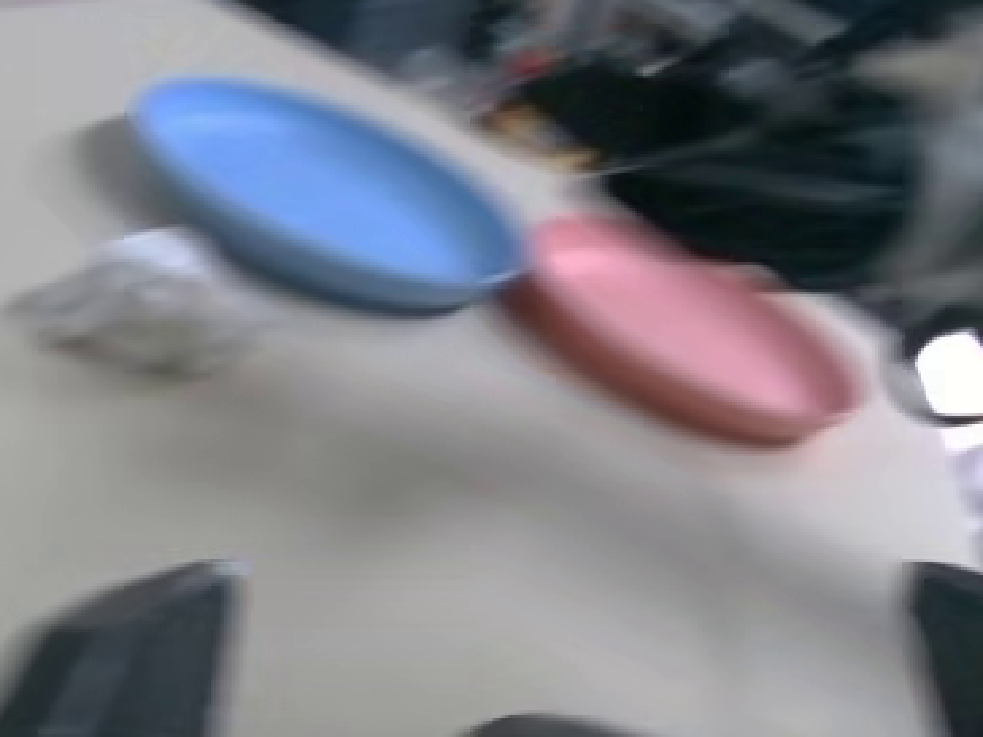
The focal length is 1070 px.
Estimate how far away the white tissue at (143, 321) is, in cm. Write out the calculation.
Real size ≈ 4.6 cm
Edge pixels: (100, 251), (176, 375)
Size in the image = √((176 - 100)² + (375 - 251)²) = 145 px
Depth = focal length × real size / size in the image = 1070 × 4.6 / 145 = 33.9 cm
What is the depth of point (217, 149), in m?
0.51
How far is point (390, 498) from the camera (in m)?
0.35
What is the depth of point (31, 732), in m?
0.07
